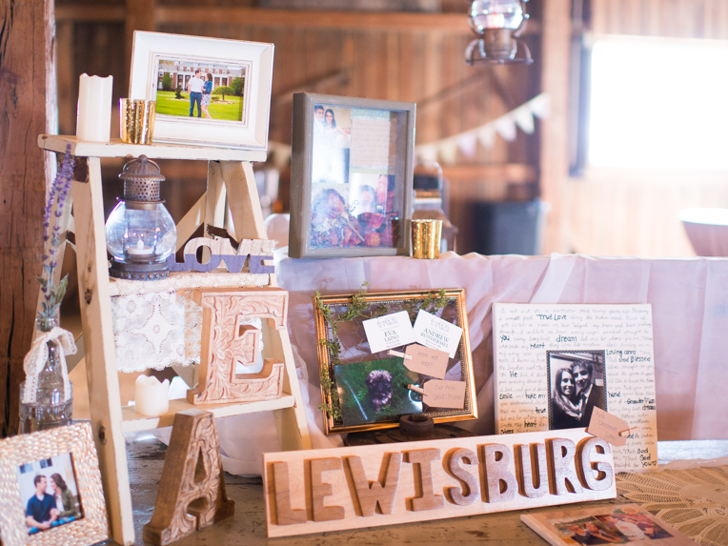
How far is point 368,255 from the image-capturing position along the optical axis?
1.69 meters

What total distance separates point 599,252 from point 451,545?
4787mm

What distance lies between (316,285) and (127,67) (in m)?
4.09

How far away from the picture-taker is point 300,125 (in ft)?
5.27

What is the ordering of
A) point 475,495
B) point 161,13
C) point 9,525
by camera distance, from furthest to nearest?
point 161,13
point 475,495
point 9,525

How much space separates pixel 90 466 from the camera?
1305 millimetres

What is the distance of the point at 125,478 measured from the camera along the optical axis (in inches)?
52.0

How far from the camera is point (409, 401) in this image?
1.66 metres

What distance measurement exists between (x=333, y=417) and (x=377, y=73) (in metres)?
4.31

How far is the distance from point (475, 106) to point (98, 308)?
470 centimetres

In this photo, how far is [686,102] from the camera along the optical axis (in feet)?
18.6

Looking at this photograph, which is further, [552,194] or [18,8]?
[552,194]

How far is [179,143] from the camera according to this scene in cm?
143

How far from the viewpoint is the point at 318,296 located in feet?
5.35

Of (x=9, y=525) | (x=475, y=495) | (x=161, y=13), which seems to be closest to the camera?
(x=9, y=525)

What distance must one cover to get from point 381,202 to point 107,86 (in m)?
0.66

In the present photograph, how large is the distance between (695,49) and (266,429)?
209 inches

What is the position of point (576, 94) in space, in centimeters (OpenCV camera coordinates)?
(163, -137, 555)

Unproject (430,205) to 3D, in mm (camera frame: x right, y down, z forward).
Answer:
(283, -289, 3083)

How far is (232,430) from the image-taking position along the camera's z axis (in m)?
1.68

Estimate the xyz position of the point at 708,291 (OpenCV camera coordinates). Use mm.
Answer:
(844, 44, 1776)

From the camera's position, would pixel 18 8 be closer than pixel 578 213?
Yes

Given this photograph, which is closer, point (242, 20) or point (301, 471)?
point (301, 471)
